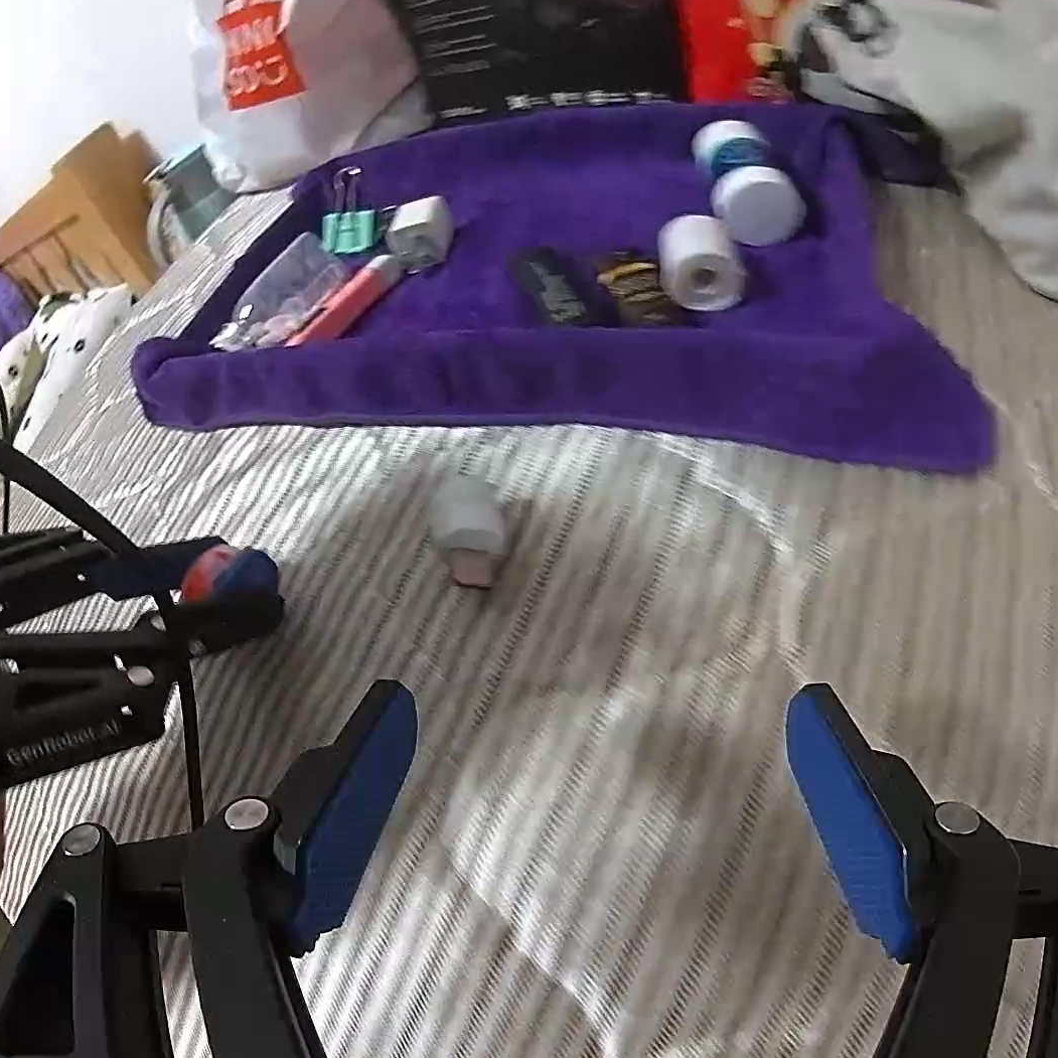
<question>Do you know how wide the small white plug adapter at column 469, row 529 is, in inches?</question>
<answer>about 0.9 in</answer>
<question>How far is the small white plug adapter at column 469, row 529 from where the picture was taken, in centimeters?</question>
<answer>about 18.4 cm</answer>
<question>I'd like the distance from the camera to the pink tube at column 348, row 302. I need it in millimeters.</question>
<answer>about 272 mm</answer>
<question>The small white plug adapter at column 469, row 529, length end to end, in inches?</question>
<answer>about 1.4 in</answer>
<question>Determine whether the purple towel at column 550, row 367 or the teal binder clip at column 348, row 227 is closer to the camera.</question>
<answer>the purple towel</answer>
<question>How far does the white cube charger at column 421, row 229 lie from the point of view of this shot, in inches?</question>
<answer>about 10.8 in</answer>
